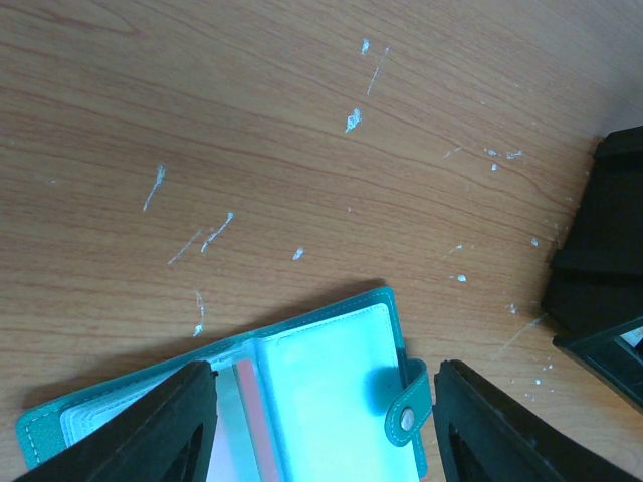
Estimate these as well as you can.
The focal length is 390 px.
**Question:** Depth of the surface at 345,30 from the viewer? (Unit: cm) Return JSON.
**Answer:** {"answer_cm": 19.0}

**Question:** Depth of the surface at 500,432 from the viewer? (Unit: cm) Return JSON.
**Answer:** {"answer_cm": 6.1}

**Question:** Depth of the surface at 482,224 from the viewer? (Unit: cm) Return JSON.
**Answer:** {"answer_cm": 23.2}

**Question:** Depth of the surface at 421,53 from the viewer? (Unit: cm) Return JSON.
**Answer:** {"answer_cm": 21.0}

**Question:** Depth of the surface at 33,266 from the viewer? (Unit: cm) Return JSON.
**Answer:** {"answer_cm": 13.5}

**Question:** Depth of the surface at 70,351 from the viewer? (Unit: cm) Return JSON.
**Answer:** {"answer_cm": 14.0}

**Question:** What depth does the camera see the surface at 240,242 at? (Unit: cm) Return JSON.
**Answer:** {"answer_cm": 16.8}

